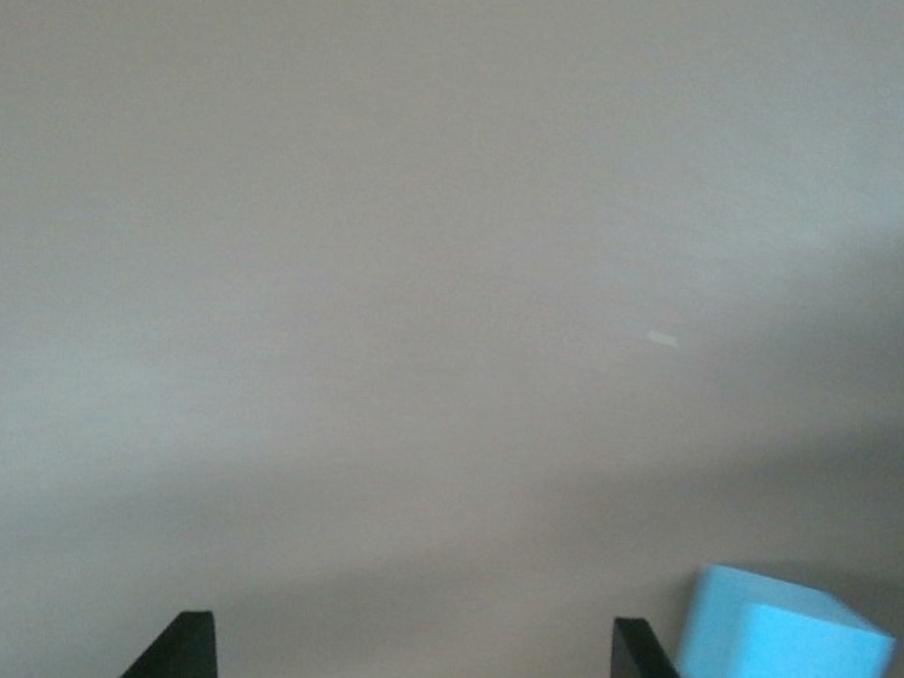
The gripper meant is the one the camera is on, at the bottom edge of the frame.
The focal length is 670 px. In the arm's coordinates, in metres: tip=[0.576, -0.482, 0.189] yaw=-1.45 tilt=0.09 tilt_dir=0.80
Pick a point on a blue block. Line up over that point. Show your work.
Blue block: pixel (772, 645)
Spot straight below the gripper: (457, 512)
Offset right in the picture ≈ 0.138 m
Offset up in the picture ≈ -0.048 m
Picture right, in the arm's axes = (cos(yaw), sin(yaw)) = (cos(-1.45), sin(-1.45)) = (0.121, -0.993)
Picture up, in the arm's axes = (-sin(yaw), cos(yaw)) = (0.993, 0.121)
Move = offset right * picture right + offset up * picture up = 0.138 * (0.121, -0.993) + (-0.048) * (0.993, 0.121) = (-0.031, -0.143) m
New position = tip + move = (0.576, -0.482) + (-0.031, -0.143) = (0.545, -0.625) m
Distance to move = sqrt((-0.031)^2 + (-0.143)^2) = 0.146 m
Already lined up (within 0.02 m)? 0.146 >= 0.02, so no
